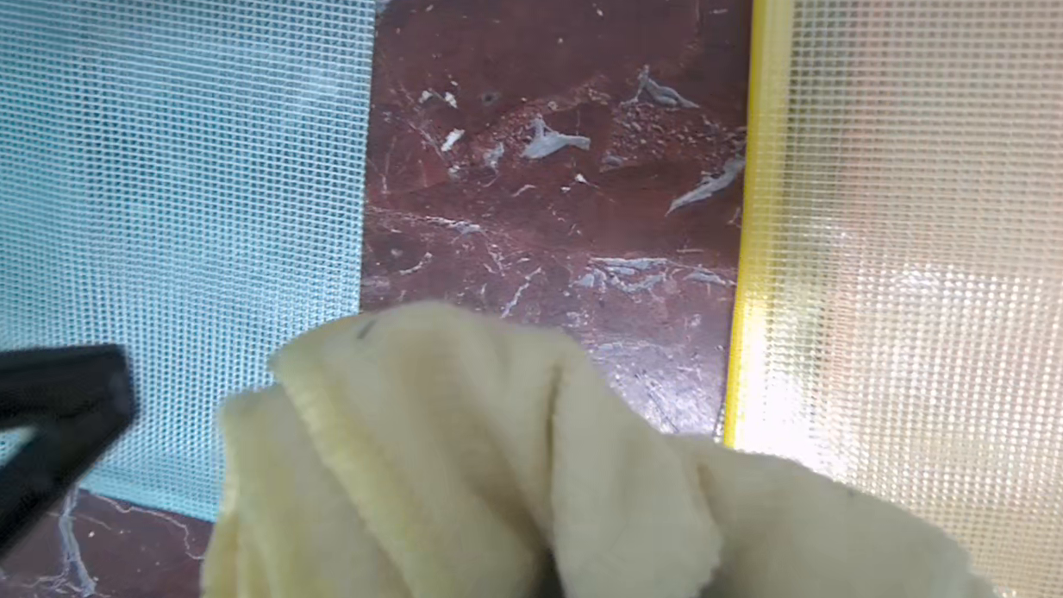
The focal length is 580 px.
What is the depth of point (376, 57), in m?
0.223
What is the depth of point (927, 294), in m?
0.208
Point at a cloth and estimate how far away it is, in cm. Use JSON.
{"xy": [425, 485], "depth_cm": 7.7}
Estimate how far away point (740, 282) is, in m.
0.217
